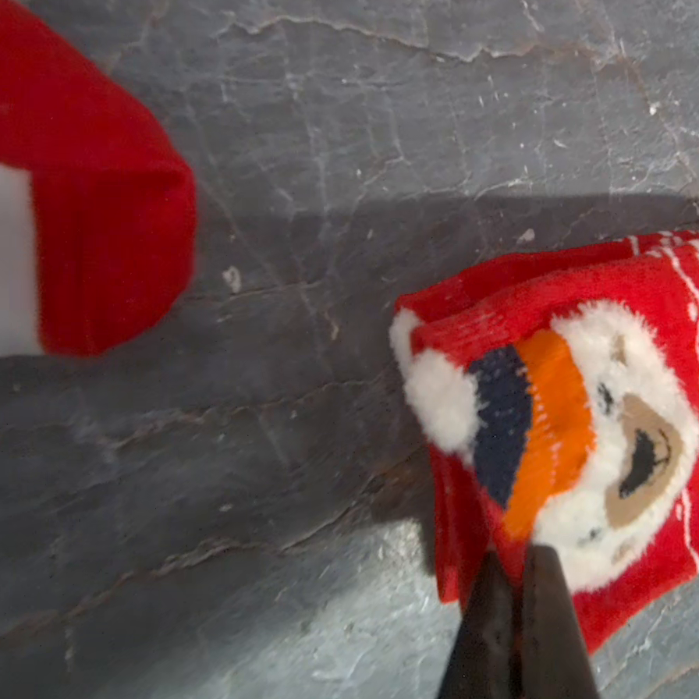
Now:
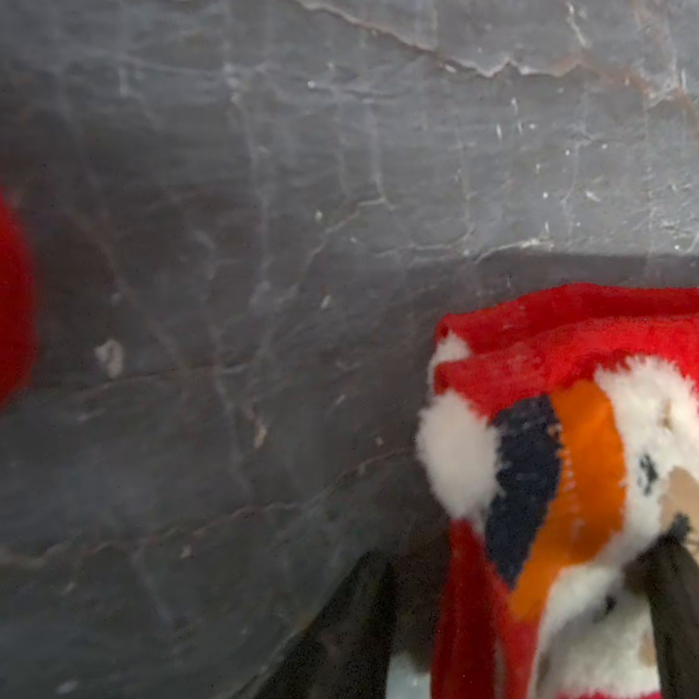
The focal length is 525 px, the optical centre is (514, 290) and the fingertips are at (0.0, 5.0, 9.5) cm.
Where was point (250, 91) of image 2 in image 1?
[304, 90]
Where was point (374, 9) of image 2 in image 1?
[382, 23]
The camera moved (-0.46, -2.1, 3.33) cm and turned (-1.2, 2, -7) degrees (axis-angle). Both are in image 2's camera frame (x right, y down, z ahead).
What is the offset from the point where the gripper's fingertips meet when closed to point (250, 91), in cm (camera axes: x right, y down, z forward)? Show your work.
Match in image 1: (304, 90)
Lens distortion: small
With the camera's turn undone = (304, 90) rotated by (1.2, -2, 7) degrees = (308, 49)
Parallax in x = 308 - 250 = 58 px
Pixels from centre = 308 - 514 = -206 px
Depth = (focal length * move right - pixels from centre * move ahead) / parallax = (525 * (-0.46) - (-206) * 3.33) / 58 = (-241.5 - (-685.98)) / 58 = 444.48 / 58 = 7.7 cm
Right of the camera: about -3.9 cm
Down from the camera: about -2.7 cm
Offset = (right, down, depth) - fingertips = (-3.9, -2.7, 7.7) - (0.0, 5.0, 9.5) = (-3.9, -7.7, -1.8) cm
Between the fingers? no
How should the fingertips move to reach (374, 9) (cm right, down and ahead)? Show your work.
Match in image 1: (382, 23)
Lens distortion: small, but non-square pixels can throw off triangulation
Depth: about 8.8 cm
Right of the camera: about -2.3 cm
Down from the camera: about -4.4 cm
Offset = (right, down, depth) - fingertips = (-2.3, -4.4, 8.8) - (0.0, 5.0, 9.5) = (-2.3, -9.4, -0.7) cm
Between the fingers? no
